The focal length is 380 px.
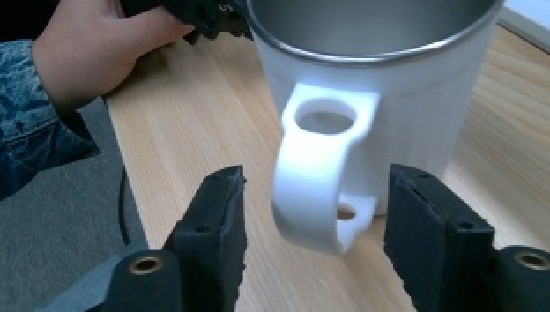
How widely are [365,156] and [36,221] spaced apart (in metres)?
1.190

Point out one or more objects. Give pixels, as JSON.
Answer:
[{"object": "mug", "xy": [379, 53]}]

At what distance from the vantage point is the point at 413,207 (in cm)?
8.4

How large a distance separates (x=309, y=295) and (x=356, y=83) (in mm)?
96

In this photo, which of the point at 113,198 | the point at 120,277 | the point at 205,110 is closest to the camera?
the point at 120,277

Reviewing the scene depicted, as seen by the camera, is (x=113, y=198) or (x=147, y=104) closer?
(x=147, y=104)

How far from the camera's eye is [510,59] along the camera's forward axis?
0.756ft

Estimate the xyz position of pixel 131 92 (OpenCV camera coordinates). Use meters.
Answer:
(-0.104, -0.046, 0.281)

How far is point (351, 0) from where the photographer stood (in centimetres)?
18.1

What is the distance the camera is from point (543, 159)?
0.187 metres

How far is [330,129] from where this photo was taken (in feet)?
0.483

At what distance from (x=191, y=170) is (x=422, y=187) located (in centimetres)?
16.3

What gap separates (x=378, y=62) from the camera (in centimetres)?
12.5

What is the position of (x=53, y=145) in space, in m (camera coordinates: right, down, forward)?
(-0.165, -0.008, 0.289)

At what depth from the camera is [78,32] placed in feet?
0.836

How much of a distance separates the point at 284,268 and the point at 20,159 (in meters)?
0.219

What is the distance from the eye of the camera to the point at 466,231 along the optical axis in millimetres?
69

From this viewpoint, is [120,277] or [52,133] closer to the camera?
[120,277]
